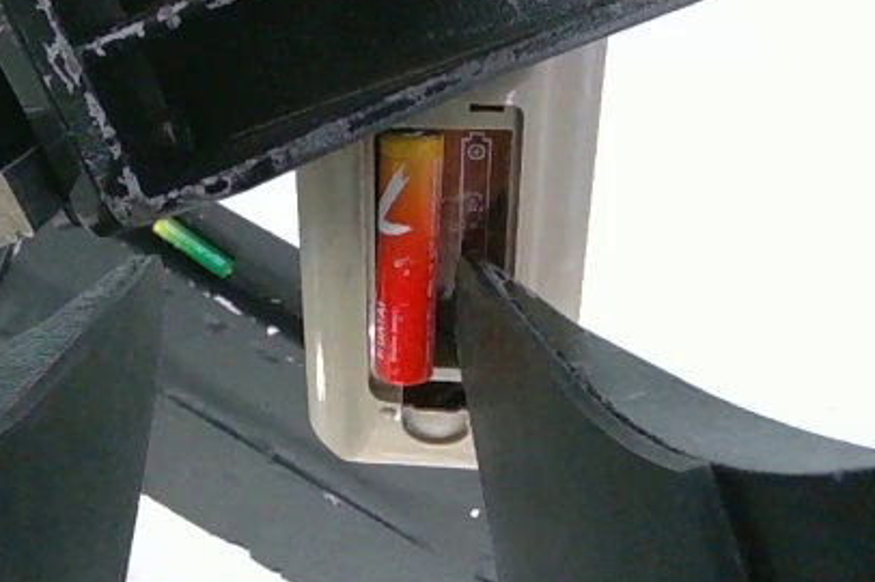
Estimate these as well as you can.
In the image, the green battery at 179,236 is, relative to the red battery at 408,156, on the left.
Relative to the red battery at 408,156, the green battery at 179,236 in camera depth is farther.
